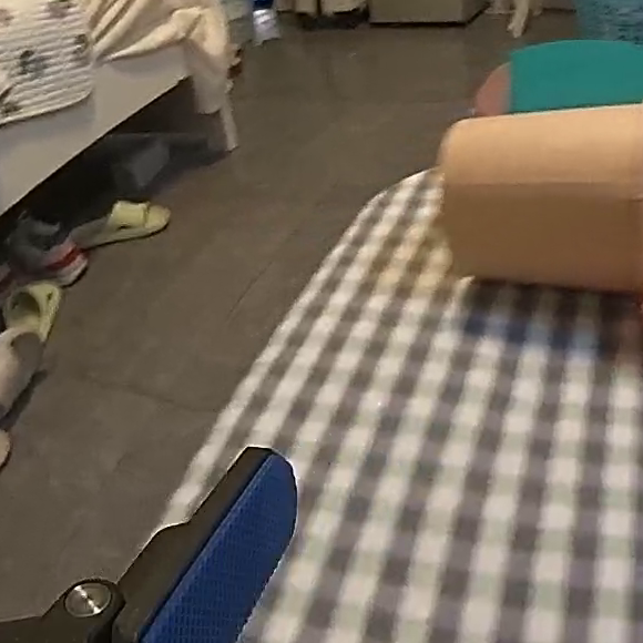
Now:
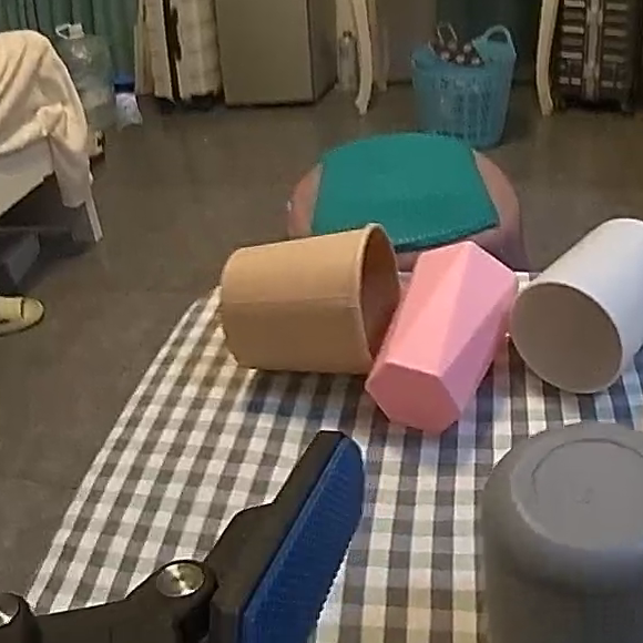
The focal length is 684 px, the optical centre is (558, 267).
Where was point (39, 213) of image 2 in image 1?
[168, 120]
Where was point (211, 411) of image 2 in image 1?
[409, 330]
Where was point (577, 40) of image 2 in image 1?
out of view
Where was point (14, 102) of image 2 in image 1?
[148, 2]
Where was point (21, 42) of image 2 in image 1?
out of view
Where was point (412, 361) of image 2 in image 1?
out of view
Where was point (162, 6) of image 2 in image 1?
out of view
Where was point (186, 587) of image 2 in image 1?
on the gripper
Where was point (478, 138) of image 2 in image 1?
hidden
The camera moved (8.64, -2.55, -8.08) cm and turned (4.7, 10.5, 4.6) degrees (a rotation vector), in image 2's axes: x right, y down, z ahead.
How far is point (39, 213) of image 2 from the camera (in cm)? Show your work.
Match in image 1: (168, 120)
Lens distortion: too large to triangulate
Depth ≈ 143.3 cm
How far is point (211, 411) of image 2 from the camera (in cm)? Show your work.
Match in image 1: (409, 330)
Lens distortion: too large to triangulate
Depth ≈ 34.7 cm
